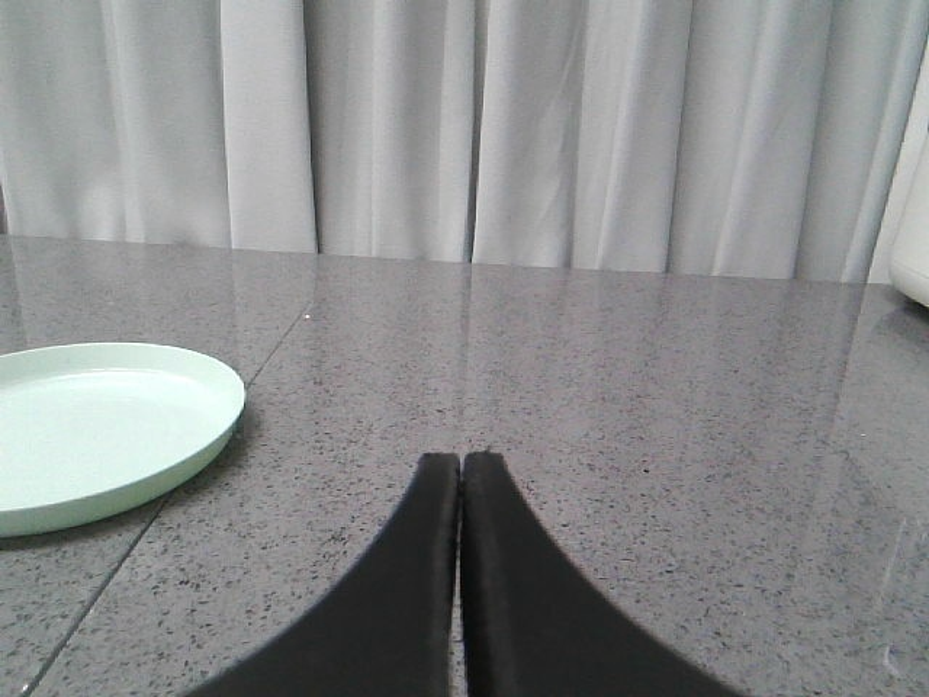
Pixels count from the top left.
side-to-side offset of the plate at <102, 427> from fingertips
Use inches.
Best guess: 6.2 in left.

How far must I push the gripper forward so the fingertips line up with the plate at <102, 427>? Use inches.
7.2 in ahead.

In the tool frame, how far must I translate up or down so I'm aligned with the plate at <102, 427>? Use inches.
It's 3.4 in down.

